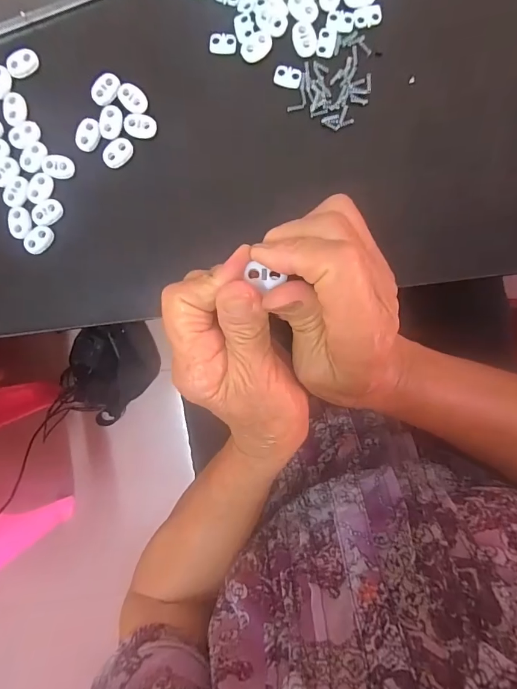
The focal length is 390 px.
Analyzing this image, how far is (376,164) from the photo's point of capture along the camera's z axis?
0.28m

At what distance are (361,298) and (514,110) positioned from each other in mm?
211

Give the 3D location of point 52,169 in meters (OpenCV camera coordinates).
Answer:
(-0.147, -0.125, 0.279)

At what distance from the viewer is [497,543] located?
0.21m

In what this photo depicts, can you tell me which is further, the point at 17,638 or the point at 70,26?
the point at 17,638

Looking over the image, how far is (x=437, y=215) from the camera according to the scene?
0.28 m

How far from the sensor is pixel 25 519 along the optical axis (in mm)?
945

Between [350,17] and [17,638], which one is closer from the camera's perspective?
[350,17]

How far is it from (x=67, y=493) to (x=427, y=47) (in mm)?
1176

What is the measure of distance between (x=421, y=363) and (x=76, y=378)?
971 mm

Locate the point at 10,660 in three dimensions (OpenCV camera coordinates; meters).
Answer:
(-1.021, 1.304, 1.611)

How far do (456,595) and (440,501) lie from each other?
5.8 centimetres

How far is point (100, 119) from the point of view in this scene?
0.28 m

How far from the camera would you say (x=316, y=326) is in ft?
0.62

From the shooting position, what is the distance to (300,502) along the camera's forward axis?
27.9cm

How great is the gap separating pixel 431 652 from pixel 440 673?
0.40 inches

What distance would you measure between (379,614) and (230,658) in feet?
0.29

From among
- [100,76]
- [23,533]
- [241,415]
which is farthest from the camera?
[23,533]

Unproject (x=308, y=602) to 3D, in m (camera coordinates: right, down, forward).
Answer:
(0.029, 0.149, 0.226)

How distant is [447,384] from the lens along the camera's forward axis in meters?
0.24

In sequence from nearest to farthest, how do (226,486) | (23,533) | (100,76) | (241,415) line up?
(241,415)
(226,486)
(100,76)
(23,533)

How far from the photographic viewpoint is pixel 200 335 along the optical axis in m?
0.18

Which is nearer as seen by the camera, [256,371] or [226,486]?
[256,371]
